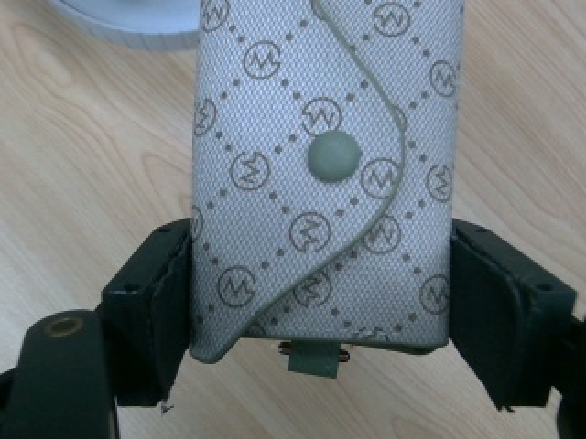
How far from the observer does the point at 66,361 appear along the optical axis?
5.7cm

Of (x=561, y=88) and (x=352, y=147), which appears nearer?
(x=352, y=147)

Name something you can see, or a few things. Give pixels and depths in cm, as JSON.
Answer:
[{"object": "wooden bench", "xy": [6, 183], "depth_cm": 19.2}, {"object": "white stand", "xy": [134, 22], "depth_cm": 18.9}, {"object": "grey fabric key pouch", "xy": [326, 165], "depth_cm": 7.2}]

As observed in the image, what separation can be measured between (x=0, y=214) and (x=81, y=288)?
0.054m

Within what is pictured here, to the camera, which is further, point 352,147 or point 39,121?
point 39,121

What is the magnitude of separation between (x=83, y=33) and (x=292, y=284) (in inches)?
7.84

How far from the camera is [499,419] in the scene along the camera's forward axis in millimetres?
193

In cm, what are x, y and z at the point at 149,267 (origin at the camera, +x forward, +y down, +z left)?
(7.1, 0.9, 2.6)

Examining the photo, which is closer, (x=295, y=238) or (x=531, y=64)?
(x=295, y=238)

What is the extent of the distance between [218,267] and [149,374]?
22 millimetres

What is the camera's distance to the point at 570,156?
20.8cm

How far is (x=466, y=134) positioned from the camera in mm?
206

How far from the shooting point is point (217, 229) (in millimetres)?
75

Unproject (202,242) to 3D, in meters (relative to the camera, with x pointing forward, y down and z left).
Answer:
(0.077, 0.004, 0.018)

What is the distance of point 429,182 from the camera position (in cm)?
7.7

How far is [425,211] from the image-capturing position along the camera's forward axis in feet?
0.250

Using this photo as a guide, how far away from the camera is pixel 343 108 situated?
0.239ft

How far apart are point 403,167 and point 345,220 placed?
1.5 cm
